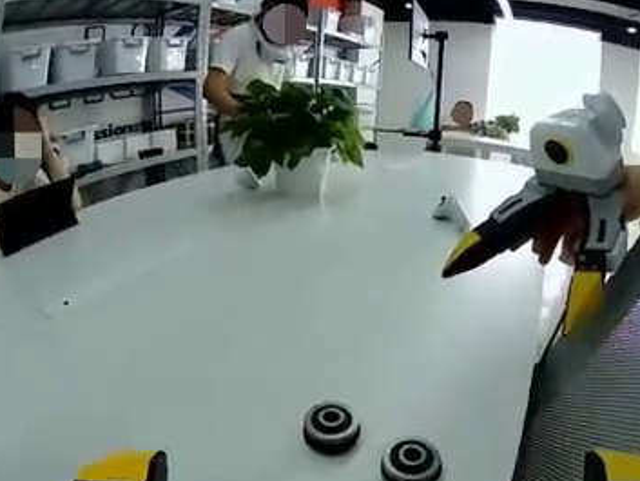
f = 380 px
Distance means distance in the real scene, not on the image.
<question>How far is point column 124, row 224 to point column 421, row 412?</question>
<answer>78.7 cm or so.</answer>
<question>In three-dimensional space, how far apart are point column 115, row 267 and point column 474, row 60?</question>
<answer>About 589.2 cm apart.</answer>
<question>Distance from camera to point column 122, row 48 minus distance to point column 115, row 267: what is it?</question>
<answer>Roughly 124.0 cm.</answer>
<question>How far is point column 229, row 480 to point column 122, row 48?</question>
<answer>Around 235.5 cm, point to point.</answer>
